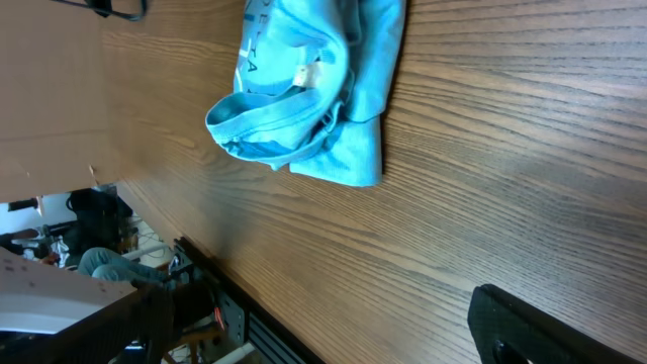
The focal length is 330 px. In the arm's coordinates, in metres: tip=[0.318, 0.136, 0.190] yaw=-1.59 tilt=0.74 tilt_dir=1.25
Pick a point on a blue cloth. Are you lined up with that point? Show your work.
Blue cloth: pixel (279, 124)
Going straight down, the gripper lands at: (499, 183)
Offset right in the image ≈ -0.157 m
Offset up in the image ≈ 0.039 m
Image right, in the arm's axes = (cos(yaw), sin(yaw)) = (cos(-1.59), sin(-1.59)) = (-0.019, -1.000)
Image up, in the arm's axes = (-sin(yaw), cos(yaw)) = (1.000, -0.019)
Move = offset right · image right + offset up · image up = -0.157 · (-0.019, -1.000) + 0.039 · (1.000, -0.019) = (0.042, 0.156) m
Target = tip + move = (0.318, 0.136) + (0.042, 0.156) = (0.360, 0.292) m
Distance to move = √(0.042² + 0.156²) = 0.162 m
Lined up (within 0.02 m)? 0.162 ≥ 0.02, so no
